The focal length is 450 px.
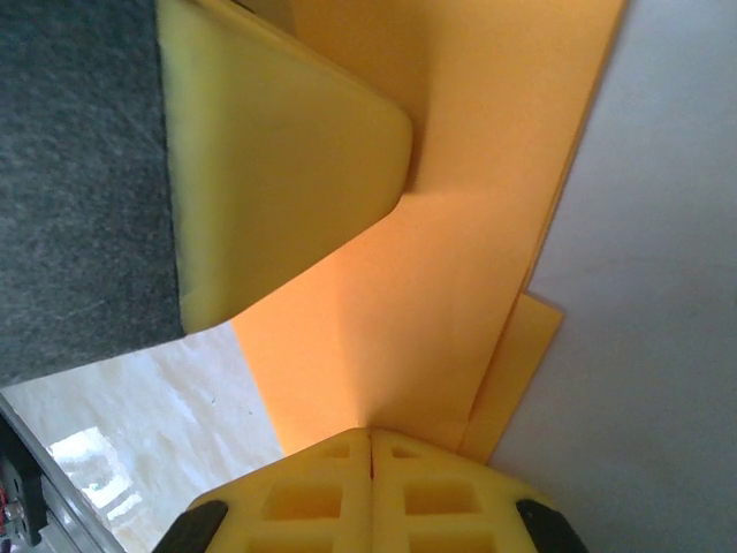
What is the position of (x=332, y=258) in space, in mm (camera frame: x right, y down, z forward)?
(-7, -4, 88)

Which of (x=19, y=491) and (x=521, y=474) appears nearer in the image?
(x=521, y=474)

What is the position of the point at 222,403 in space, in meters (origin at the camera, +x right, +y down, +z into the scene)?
(-0.041, 0.034, 0.126)

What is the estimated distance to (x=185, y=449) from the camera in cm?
14.6

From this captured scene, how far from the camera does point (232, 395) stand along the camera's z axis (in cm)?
12.2

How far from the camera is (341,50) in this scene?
0.07 m

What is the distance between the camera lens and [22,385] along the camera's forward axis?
0.822 ft

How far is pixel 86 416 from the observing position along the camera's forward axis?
0.646ft

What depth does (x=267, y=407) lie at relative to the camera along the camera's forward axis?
0.11 meters

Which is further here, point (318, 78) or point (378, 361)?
point (378, 361)

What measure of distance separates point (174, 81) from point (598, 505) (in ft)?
0.26

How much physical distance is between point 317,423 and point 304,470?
2.9 cm

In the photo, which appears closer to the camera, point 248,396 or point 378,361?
point 378,361

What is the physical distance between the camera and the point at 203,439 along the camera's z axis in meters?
0.14

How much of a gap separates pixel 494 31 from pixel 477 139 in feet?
0.05

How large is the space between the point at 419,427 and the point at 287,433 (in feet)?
0.13

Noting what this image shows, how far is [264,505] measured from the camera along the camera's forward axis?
0.209 feet

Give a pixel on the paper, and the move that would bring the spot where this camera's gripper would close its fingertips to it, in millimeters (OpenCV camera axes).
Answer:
(461, 230), offset (14, -43, -23)
